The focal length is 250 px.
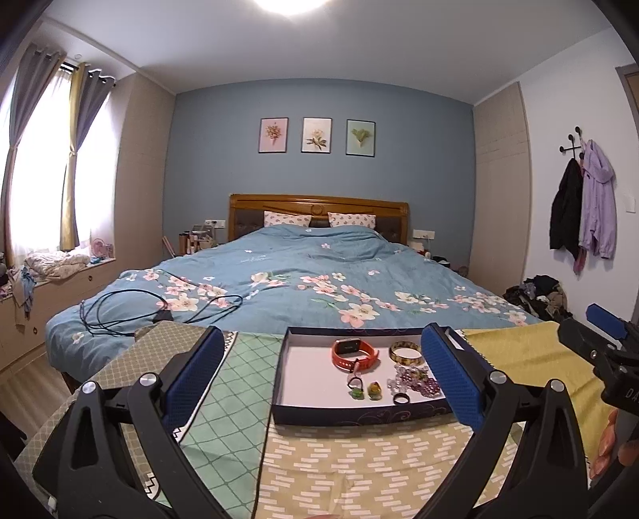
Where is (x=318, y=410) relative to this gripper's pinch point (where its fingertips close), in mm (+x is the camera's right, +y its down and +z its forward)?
(-3, 120, 85)

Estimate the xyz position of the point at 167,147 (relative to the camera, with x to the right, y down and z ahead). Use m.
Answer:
(-1.871, -1.330, 2.318)

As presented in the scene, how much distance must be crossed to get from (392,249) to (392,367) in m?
1.72

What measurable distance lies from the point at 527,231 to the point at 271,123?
8.819 feet

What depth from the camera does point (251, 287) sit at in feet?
2.93

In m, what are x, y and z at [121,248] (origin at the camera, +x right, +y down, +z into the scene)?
(-1.950, -0.081, 1.795)

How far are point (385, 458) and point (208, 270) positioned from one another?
113.9 cm

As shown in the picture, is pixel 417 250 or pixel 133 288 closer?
pixel 133 288

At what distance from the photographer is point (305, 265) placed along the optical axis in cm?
111.3

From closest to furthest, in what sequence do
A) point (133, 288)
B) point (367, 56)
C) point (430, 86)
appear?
1. point (133, 288)
2. point (367, 56)
3. point (430, 86)

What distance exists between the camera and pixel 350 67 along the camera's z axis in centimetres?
192.8

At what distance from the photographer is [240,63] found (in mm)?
1805

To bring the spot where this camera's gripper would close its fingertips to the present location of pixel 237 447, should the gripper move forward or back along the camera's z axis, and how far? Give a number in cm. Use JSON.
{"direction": "forward", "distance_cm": 4.6}

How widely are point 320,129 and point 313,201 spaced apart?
2.557 feet

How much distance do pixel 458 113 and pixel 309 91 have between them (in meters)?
1.76

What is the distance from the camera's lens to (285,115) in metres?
2.28

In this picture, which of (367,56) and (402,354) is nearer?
(402,354)

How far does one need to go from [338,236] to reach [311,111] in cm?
140.5

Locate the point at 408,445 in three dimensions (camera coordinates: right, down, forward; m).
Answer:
(0.090, 0.197, 0.188)

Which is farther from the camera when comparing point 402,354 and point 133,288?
point 133,288

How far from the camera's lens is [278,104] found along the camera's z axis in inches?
88.89

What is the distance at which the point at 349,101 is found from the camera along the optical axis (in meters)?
2.24

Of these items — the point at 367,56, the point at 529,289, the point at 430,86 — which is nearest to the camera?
the point at 529,289

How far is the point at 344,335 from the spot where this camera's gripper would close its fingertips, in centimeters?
28.8

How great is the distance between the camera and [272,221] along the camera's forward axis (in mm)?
2254

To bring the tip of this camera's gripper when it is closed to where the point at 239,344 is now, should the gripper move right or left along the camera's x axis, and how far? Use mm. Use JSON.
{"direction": "left", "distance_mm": 138}

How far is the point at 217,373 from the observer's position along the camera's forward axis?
0.955 ft
